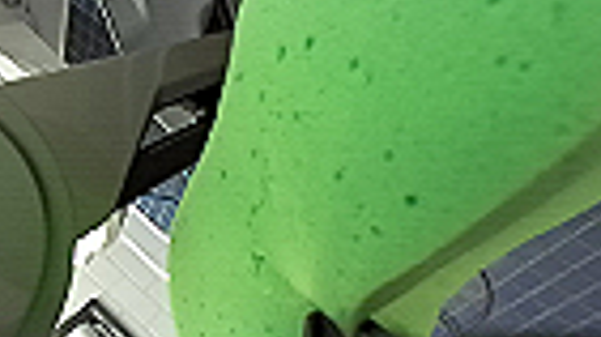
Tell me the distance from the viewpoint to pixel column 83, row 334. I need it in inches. Roughly 37 in from the viewpoint.
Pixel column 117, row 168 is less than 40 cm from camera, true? Yes.
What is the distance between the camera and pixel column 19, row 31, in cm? 90 cm from the camera.
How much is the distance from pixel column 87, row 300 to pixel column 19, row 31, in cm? My estimate is 74 cm.
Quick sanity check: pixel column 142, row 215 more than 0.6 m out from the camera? Yes.
